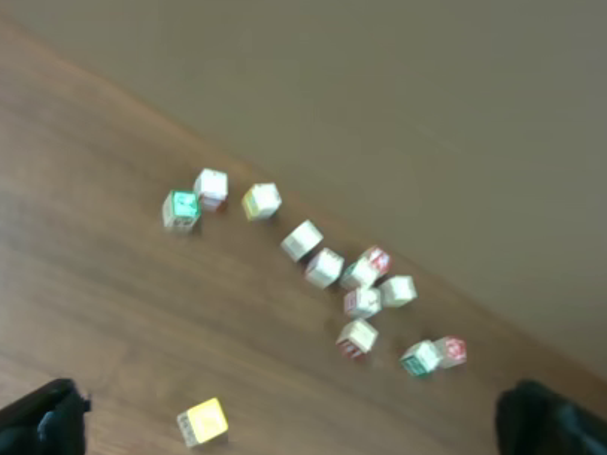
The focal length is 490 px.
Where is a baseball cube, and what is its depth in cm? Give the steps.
Pixel: (357, 336)
Edge pixels: (344, 354), (369, 325)
Span in pixels = sqrt((369 - 344)^2 + (354 - 325)^2) = 38 px
Actual span: about 4.5 cm
Depth = focal length * actual span / span in pixels = 490 * 4.5 / 38 = 58.0 cm
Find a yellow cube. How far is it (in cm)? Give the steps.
Pixel: (202, 421)
Edge pixels: (182, 433), (222, 413)
Span in pixels = sqrt((222 - 182)^2 + (433 - 413)^2) = 45 px
Actual span: about 3.9 cm
Depth = focal length * actual span / span in pixels = 490 * 3.9 / 45 = 42.5 cm
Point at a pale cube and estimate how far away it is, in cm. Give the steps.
Pixel: (297, 245)
Edge pixels: (288, 254), (315, 228)
Span in pixels = sqrt((315 - 288)^2 + (254 - 228)^2) = 37 px
Actual span: about 4.6 cm
Depth = focal length * actual span / span in pixels = 490 * 4.6 / 37 = 60.9 cm
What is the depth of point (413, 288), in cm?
69.1
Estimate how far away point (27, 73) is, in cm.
53.4
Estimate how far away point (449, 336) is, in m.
0.683
